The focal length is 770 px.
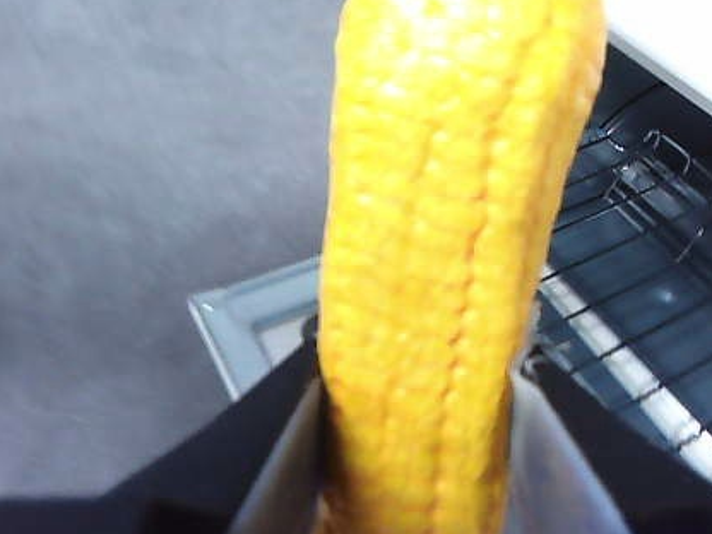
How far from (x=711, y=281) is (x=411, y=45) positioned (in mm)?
388

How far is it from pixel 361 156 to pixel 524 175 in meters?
0.021

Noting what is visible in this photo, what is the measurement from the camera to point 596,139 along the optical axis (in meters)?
0.462

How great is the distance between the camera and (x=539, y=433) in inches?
4.03

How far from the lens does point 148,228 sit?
49.2 centimetres

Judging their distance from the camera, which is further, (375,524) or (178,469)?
(375,524)

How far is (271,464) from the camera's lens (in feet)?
0.294

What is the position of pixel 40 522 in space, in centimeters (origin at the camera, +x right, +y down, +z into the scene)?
(-2.5, 2.0, 6.6)

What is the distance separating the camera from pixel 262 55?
0.631 metres

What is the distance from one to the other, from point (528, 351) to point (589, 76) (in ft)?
0.134

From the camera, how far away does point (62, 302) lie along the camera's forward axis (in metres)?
0.451

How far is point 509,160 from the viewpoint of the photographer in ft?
0.318

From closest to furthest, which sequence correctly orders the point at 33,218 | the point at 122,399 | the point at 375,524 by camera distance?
1. the point at 375,524
2. the point at 122,399
3. the point at 33,218

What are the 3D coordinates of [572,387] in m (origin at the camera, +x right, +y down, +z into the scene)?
(0.030, 0.017, 0.106)

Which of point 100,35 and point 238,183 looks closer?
point 238,183

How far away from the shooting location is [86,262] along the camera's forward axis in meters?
0.471

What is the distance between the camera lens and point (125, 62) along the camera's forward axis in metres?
0.619

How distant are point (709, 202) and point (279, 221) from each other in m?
0.265

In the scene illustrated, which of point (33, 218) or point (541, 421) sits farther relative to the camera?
point (33, 218)

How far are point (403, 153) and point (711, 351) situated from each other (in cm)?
35.9

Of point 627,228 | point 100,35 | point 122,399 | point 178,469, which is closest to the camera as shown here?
point 178,469

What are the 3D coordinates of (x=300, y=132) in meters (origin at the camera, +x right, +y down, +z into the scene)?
(-0.040, -0.098, 0.559)

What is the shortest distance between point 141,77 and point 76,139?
0.084 meters
